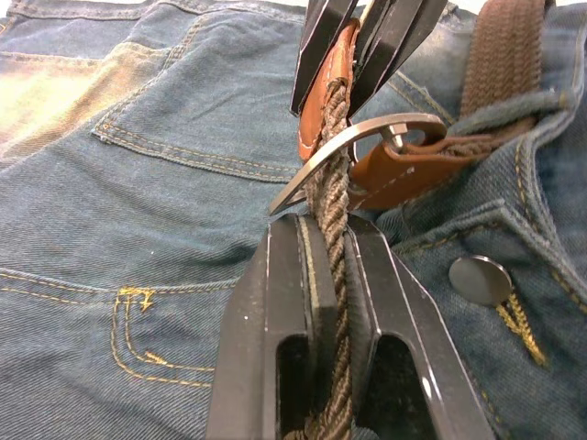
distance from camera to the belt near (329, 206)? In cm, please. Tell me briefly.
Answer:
Close to 7.4 centimetres.
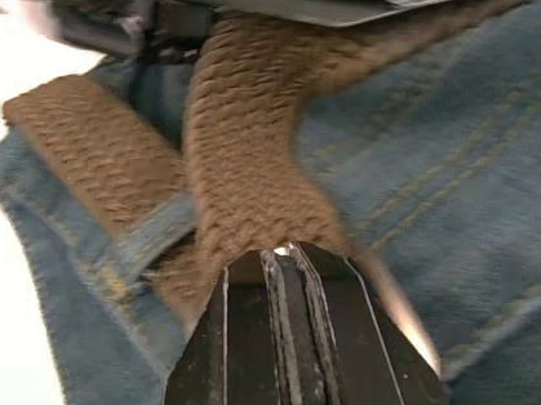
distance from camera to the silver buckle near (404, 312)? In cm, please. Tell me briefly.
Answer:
Close to 9.1 centimetres.
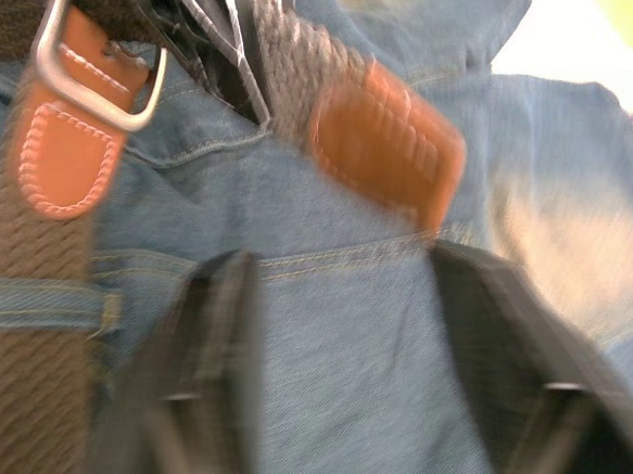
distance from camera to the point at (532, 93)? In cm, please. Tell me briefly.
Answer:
Close to 30.1 centimetres.
